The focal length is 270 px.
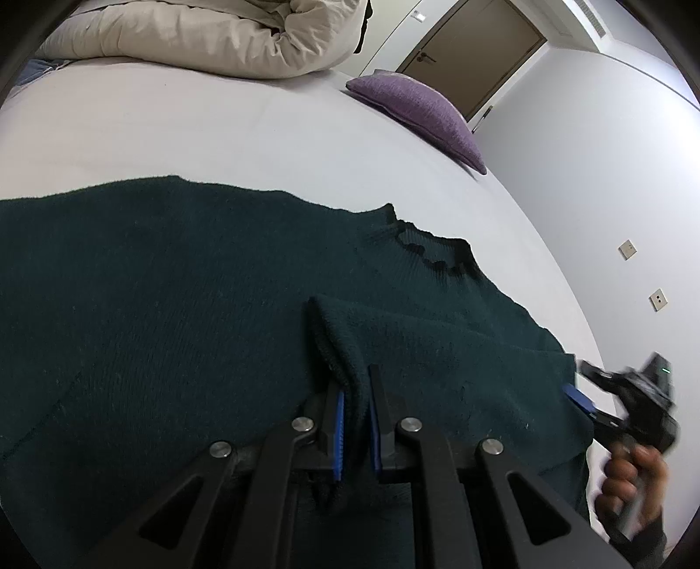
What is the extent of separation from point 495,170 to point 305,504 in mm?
2463

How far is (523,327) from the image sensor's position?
0.272 m

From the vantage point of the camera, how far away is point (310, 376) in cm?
11.4

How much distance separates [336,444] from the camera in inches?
2.91

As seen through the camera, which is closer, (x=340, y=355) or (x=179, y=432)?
(x=179, y=432)

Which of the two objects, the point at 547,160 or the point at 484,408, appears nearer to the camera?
the point at 484,408

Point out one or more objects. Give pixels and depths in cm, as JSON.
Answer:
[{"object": "white bed", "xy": [218, 131], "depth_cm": 19.3}]

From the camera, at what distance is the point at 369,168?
296 mm

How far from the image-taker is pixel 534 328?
28.5 cm

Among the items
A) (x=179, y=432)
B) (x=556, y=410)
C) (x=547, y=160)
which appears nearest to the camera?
(x=179, y=432)

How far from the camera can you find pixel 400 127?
0.547m

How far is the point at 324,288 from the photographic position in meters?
0.147

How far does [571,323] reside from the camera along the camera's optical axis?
45.7 cm

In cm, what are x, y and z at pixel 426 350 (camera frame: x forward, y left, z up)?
(15.8, -4.7, -3.0)

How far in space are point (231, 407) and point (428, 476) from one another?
75mm

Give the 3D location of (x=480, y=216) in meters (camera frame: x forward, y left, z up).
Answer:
(0.437, -0.239, 0.154)

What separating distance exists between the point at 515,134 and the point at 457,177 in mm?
2022

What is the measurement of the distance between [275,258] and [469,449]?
0.409 ft
